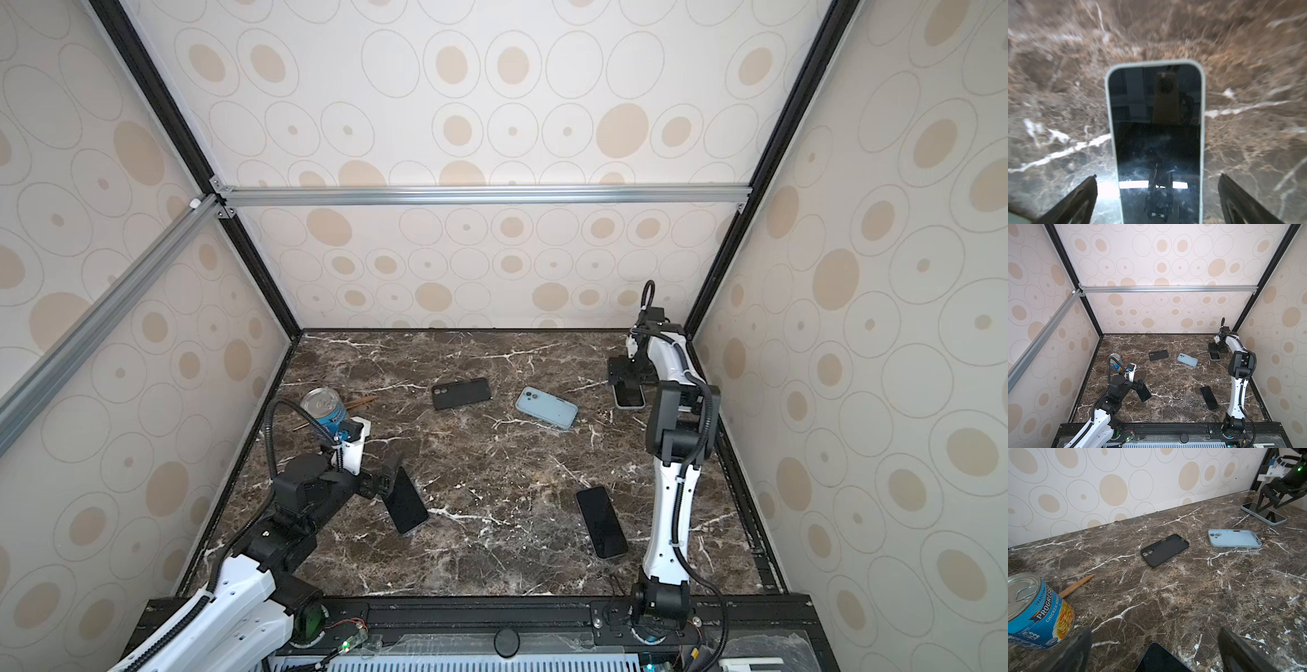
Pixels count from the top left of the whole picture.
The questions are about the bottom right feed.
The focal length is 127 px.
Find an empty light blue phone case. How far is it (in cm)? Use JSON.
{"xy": [1234, 538], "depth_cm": 41.5}
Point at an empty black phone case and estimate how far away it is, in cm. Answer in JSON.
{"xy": [1164, 550], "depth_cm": 39.3}
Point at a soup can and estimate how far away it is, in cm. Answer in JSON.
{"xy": [1024, 612], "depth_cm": 17.2}
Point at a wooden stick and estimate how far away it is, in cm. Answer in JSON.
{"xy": [1077, 586], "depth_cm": 31.9}
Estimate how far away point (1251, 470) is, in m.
0.662
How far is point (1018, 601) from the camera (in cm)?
18.2
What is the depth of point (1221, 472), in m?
0.611
